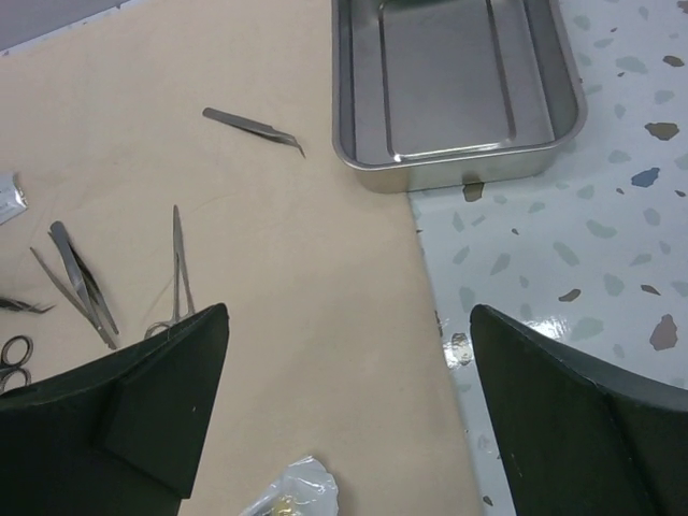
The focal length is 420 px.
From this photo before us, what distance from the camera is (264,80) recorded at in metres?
0.376

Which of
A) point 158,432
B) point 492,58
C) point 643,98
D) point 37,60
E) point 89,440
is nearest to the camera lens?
point 89,440

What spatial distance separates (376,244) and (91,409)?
9.42 inches

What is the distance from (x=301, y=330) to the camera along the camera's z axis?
29.0 cm

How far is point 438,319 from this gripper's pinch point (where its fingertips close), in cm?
13.8

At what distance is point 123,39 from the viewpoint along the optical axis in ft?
1.442

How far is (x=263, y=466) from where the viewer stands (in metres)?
0.266

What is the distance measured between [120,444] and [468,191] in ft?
0.879

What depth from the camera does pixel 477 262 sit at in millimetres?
281

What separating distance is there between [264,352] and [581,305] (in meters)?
0.206

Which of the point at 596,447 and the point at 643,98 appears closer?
the point at 596,447

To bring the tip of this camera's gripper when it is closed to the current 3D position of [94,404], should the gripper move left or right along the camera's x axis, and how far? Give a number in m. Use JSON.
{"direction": "left", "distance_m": 0.043}

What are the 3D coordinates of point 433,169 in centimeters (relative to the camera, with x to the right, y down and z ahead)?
(5.2, -6.1, 27.3)

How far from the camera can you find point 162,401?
0.319 ft

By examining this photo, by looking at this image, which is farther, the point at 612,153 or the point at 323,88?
the point at 323,88

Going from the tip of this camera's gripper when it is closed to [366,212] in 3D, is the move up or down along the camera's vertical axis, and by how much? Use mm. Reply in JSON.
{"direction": "up", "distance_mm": 56}

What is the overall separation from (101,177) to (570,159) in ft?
1.277

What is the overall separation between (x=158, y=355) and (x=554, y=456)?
9.0cm

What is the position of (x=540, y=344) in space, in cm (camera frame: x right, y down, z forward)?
(4.6, 2.0, 10.4)

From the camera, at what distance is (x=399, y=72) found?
0.348 meters

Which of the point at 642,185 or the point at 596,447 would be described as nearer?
the point at 596,447

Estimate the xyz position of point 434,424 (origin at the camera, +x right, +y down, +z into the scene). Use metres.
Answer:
(0.049, 0.095, 0.252)

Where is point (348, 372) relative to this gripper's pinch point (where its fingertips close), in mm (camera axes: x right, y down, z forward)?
(-1, 52, 124)

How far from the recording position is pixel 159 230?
34.6 cm

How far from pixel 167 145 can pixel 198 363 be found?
1.031 feet

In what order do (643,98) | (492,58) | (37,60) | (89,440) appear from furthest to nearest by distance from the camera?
1. (37,60)
2. (492,58)
3. (643,98)
4. (89,440)

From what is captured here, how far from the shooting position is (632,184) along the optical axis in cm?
27.5
